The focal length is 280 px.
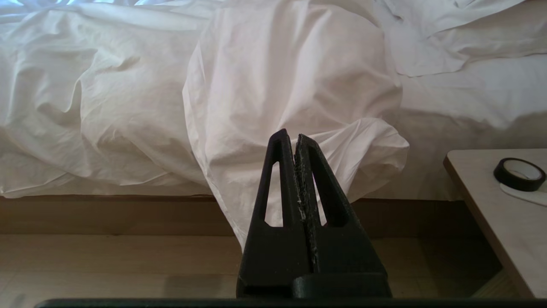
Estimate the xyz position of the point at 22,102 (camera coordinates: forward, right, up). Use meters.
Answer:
(0.484, -0.447, 0.094)

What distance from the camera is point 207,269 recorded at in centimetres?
82.4

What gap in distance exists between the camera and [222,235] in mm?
888

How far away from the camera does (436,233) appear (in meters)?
0.840

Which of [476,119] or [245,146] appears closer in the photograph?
[245,146]

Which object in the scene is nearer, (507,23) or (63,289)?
(507,23)

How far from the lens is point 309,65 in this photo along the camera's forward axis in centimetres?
35.7

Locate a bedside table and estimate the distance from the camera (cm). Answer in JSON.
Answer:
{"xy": [504, 209], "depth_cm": 39.5}

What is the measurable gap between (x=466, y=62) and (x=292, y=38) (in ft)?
1.182

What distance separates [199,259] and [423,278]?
0.668m

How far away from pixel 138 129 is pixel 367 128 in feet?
1.201

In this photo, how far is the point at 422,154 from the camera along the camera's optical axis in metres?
0.515

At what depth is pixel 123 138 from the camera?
1.553 ft

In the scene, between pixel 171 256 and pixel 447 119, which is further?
pixel 171 256

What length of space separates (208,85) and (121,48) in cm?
21.2

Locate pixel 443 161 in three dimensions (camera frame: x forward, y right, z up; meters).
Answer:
(0.483, 0.298, -0.011)

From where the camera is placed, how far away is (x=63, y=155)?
0.513m

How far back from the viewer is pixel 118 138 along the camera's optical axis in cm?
47.6
